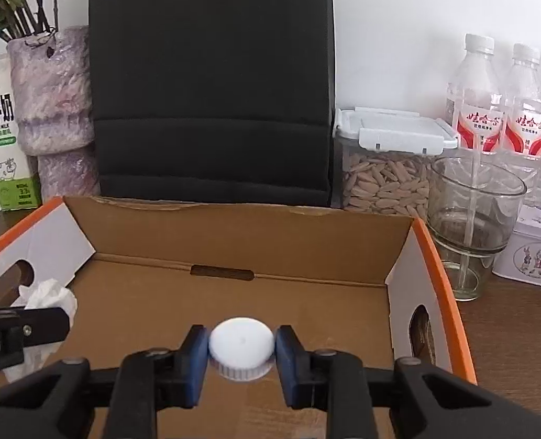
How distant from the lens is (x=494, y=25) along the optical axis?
13.74 inches

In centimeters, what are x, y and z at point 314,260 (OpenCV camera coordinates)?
(3.7, 3.4, 32.5)

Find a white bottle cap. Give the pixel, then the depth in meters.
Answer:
[242,345], 0.122 meters

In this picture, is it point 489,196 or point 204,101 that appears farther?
point 204,101

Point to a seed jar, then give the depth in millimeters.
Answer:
[387,174], 344 millimeters

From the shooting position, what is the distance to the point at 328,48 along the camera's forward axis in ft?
0.985

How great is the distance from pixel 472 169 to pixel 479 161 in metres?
0.014

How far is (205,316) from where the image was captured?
29.4cm

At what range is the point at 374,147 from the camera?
32.5 centimetres

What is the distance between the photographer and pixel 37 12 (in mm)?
326

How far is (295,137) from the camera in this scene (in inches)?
13.57

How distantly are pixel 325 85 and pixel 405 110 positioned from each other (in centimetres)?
15.5

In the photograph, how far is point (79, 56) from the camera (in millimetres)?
373

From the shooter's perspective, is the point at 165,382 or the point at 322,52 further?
the point at 322,52

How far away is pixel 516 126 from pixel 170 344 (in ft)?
1.297

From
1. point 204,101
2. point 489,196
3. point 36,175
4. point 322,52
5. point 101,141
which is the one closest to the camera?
point 489,196

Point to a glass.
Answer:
(476, 211)

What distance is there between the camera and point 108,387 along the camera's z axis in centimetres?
8.0

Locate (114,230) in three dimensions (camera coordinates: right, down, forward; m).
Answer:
(-0.146, 0.009, 0.346)

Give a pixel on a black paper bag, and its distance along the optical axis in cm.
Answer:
(212,64), 33.7 cm

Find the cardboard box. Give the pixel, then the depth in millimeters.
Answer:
(241, 232), 323 millimeters

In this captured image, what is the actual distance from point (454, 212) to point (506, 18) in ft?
0.868
